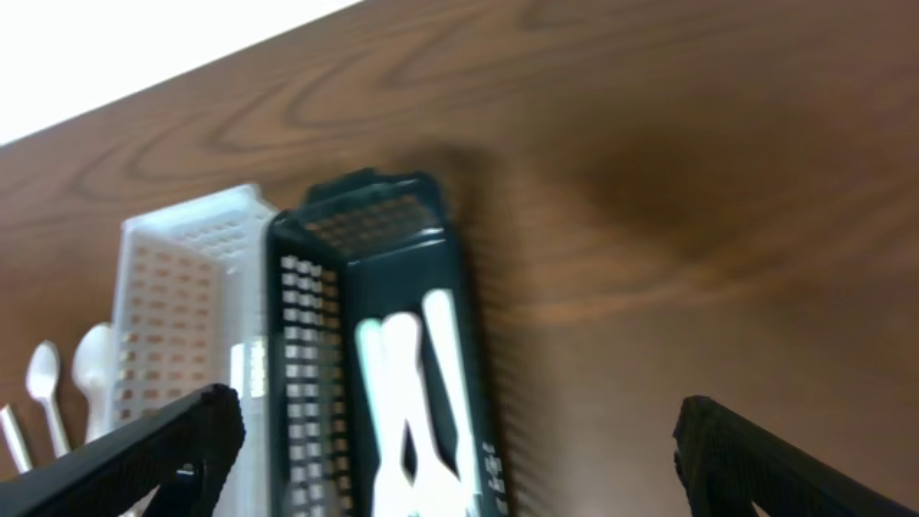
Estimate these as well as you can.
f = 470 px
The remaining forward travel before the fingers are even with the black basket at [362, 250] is 254 millimetres.
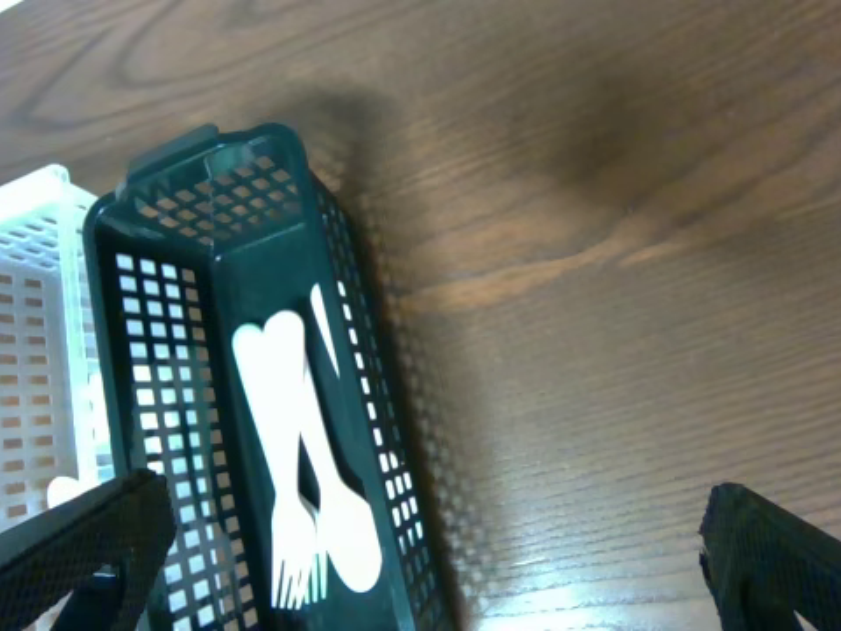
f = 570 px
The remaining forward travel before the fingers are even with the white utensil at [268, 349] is 215 millimetres.
